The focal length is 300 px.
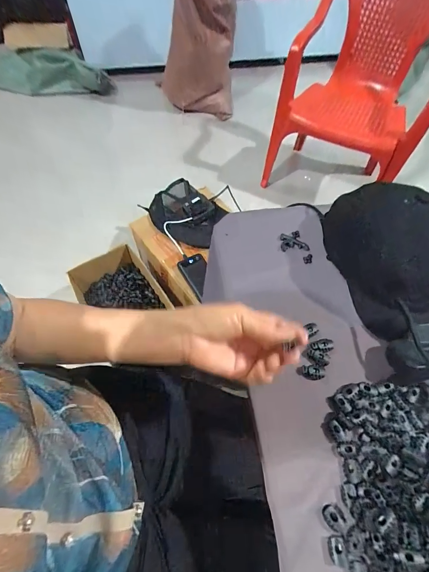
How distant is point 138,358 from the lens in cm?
29.9

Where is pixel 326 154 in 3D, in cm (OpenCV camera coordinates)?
(53.7, -63.1, 143.8)

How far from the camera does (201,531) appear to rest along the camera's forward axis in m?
0.39

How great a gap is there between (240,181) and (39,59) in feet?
5.16

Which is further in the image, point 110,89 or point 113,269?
point 110,89

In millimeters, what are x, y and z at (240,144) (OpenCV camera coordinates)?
(143, -784, 1664)

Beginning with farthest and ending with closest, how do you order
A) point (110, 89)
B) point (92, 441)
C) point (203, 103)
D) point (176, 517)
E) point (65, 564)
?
point (110, 89), point (203, 103), point (176, 517), point (92, 441), point (65, 564)

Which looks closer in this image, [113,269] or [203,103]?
[113,269]

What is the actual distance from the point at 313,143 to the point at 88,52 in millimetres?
1506

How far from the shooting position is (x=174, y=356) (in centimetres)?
28.7

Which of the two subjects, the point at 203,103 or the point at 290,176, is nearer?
the point at 290,176

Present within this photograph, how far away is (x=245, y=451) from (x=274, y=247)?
0.31 m

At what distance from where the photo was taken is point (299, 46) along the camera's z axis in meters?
0.94

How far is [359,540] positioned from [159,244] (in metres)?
0.76

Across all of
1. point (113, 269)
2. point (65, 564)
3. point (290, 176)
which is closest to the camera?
point (65, 564)

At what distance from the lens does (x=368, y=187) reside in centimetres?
43.7

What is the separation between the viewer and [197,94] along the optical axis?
1.71 meters

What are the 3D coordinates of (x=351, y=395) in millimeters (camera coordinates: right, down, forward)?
(160, 129, 354)

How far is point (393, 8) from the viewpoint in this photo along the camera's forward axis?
101.0cm

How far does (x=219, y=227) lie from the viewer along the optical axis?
1.645 feet

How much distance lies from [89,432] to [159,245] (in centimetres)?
62.5

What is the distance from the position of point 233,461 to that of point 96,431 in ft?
0.69

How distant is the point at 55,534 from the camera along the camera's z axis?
26.1 centimetres
